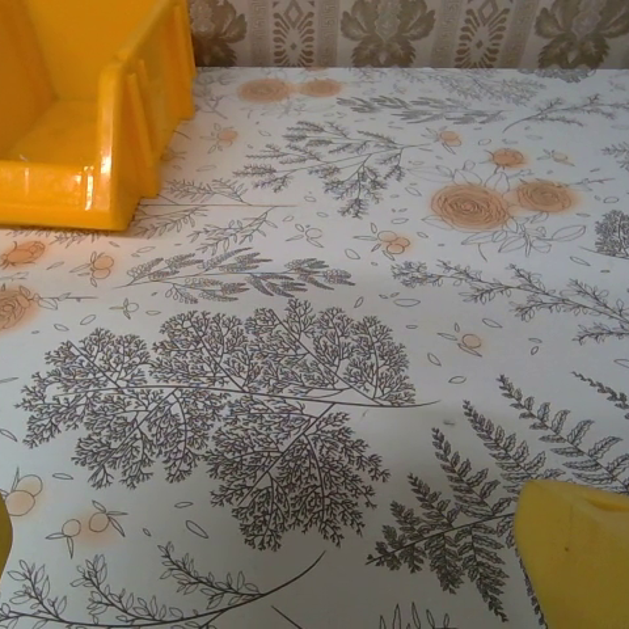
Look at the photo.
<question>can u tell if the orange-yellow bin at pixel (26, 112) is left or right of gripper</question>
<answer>I'd say left.</answer>
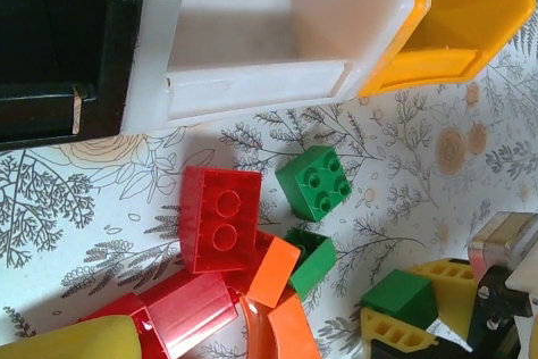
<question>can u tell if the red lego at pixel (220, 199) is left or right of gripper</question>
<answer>I'd say left.</answer>
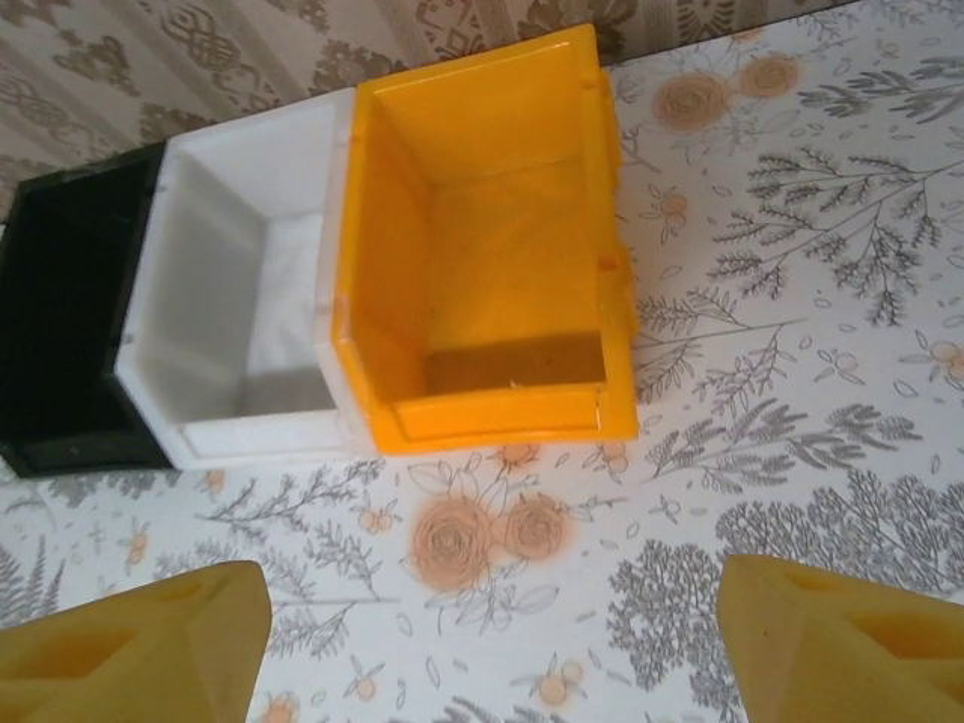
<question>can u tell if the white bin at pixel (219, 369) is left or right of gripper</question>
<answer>I'd say left.</answer>
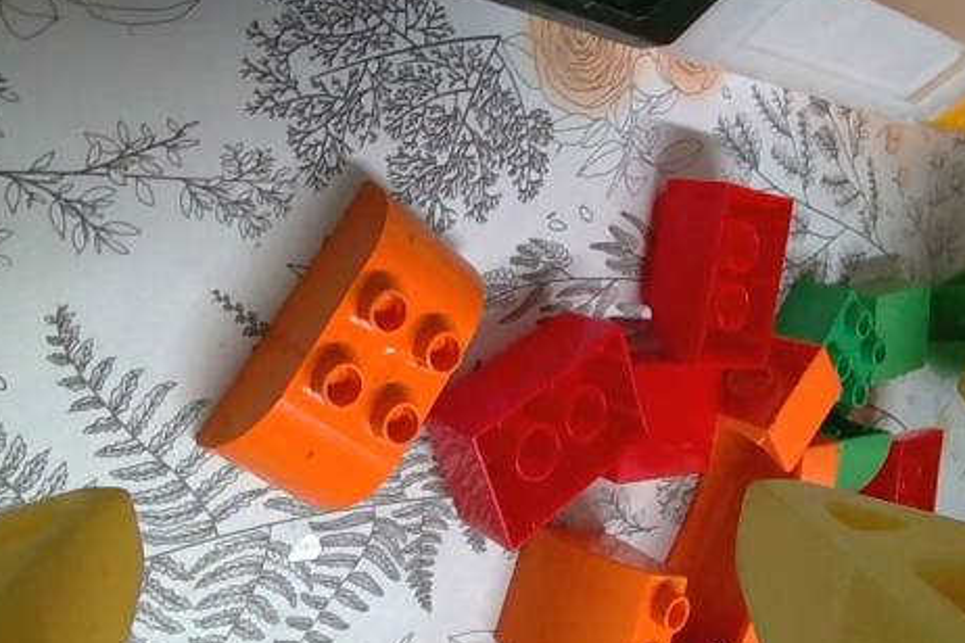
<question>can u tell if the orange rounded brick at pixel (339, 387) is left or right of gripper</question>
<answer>I'd say left.</answer>
